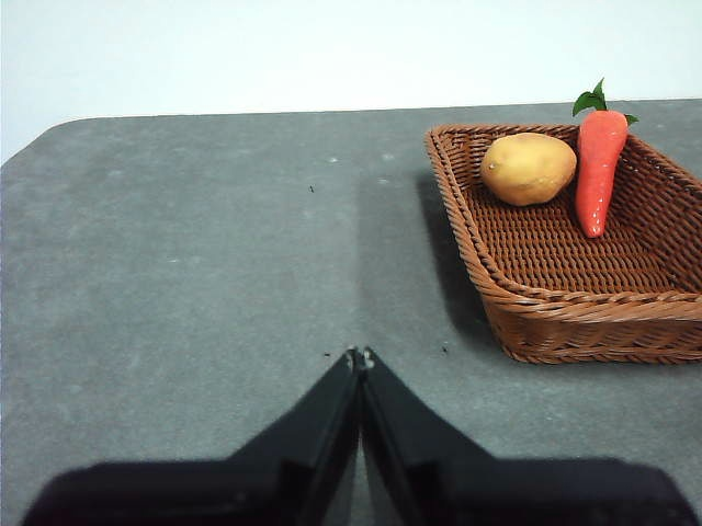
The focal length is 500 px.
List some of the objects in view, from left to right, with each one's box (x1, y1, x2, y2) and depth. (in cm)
brown wicker basket: [426, 125, 702, 364], 26.2 cm
yellow potato: [480, 133, 577, 206], 41.9 cm
red carrot: [573, 79, 637, 238], 44.1 cm

